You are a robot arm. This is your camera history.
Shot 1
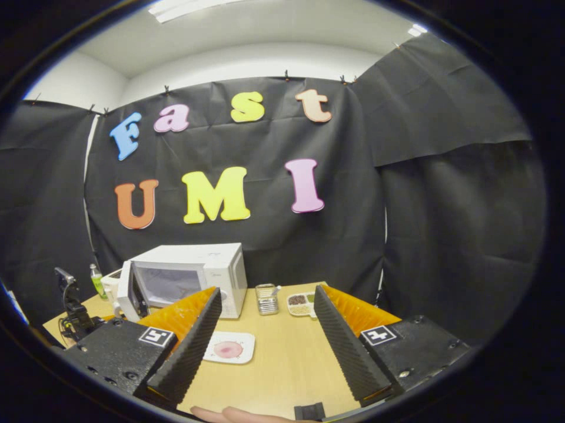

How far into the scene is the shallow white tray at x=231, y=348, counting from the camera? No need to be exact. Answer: 37 cm
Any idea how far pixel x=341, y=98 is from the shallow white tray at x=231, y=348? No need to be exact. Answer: 146 cm
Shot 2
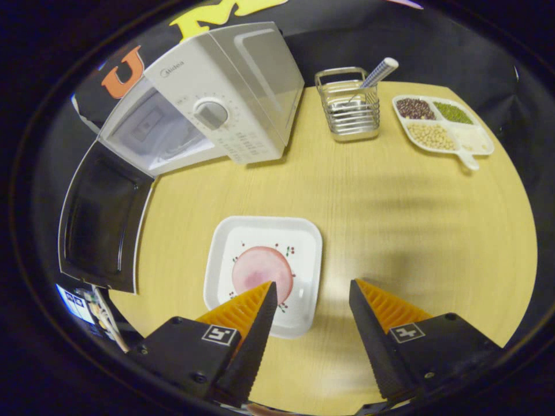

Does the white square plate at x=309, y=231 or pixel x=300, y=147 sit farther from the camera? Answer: Pixel x=300, y=147
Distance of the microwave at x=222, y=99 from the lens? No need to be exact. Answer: 15 cm
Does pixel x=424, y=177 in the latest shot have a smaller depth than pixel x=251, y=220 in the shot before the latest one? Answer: Yes
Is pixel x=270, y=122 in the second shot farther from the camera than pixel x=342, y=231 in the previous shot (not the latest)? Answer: No
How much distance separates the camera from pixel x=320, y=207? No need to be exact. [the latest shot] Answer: 21 cm
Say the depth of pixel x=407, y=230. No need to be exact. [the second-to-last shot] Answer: 79 cm
